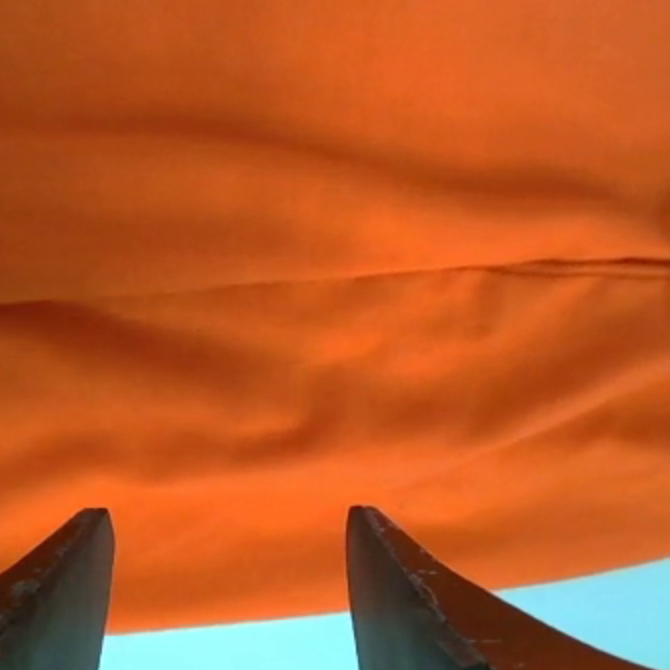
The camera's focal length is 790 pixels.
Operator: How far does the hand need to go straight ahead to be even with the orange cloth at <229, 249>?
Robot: roughly 4.7 centimetres
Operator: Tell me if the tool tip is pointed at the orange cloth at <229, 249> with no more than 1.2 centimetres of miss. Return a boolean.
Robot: false
